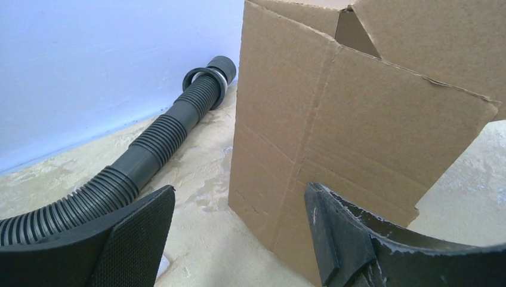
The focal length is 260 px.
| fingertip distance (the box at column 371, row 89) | 8 cm |
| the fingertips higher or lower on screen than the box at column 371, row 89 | lower |
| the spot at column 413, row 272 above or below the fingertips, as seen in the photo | below |
